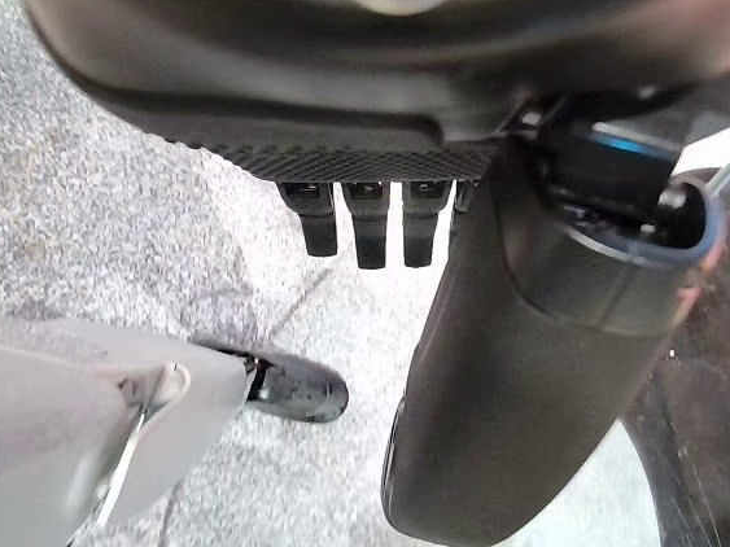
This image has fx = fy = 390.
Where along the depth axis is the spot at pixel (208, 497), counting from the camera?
About 43.7 cm.
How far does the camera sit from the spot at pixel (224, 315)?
It's roughly 47.3 cm from the lens.
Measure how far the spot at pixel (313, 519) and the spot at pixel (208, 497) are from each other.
I'd say 12.1 cm.
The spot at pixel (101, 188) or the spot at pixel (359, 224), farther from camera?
The spot at pixel (101, 188) is more distant.
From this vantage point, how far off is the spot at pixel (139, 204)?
It's about 47.9 cm away.
